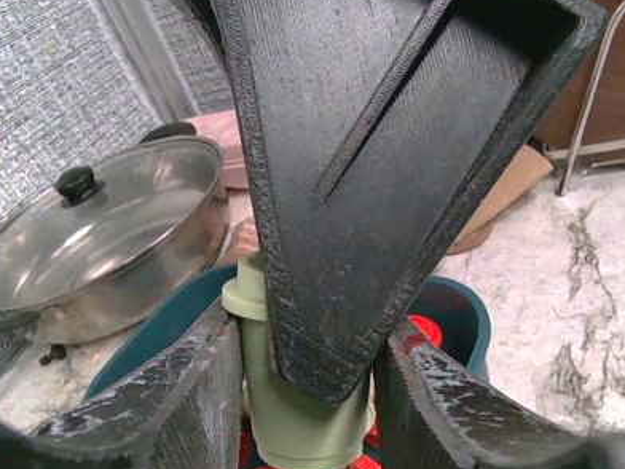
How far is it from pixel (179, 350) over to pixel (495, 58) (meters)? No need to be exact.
Approximately 0.07 meters.
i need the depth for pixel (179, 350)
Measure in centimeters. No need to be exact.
Close to 11 centimeters.
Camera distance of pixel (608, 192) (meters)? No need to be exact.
That's 0.49 meters.
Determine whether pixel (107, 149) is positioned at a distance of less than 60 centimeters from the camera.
No
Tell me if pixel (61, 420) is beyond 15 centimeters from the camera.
No
